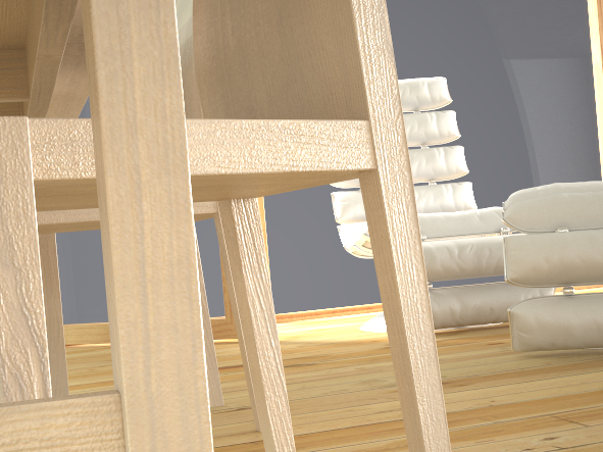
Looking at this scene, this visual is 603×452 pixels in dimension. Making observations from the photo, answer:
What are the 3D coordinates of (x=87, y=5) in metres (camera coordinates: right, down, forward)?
(-0.14, -0.14, 0.57)

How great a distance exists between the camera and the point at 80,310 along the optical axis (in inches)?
135

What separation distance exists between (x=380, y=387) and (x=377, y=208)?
110 centimetres

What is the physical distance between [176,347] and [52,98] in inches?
66.6

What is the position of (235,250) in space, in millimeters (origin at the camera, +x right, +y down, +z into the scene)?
(-88, 33, 1199)

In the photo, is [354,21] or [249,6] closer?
[354,21]

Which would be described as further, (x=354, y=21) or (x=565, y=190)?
(x=565, y=190)

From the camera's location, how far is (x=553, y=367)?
2064 mm

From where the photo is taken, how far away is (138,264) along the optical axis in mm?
556

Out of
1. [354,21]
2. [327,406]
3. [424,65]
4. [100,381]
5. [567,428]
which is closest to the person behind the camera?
[354,21]

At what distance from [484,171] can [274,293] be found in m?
1.18

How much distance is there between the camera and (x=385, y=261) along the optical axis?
0.94m

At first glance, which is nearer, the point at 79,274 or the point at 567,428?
the point at 567,428

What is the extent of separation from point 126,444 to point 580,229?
193 centimetres

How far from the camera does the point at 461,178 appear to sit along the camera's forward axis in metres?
4.29

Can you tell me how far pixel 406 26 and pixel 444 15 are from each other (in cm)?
20

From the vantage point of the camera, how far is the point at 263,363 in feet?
3.95

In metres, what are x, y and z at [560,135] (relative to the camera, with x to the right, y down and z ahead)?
(1.24, -0.43, 4.50)

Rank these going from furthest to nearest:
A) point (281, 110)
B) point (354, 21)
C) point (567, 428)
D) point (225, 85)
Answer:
1. point (567, 428)
2. point (225, 85)
3. point (281, 110)
4. point (354, 21)

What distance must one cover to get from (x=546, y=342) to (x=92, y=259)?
1.83 m

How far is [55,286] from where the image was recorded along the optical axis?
1.98 m

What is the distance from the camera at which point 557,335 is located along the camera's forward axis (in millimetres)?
2208

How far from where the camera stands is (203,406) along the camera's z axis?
565mm
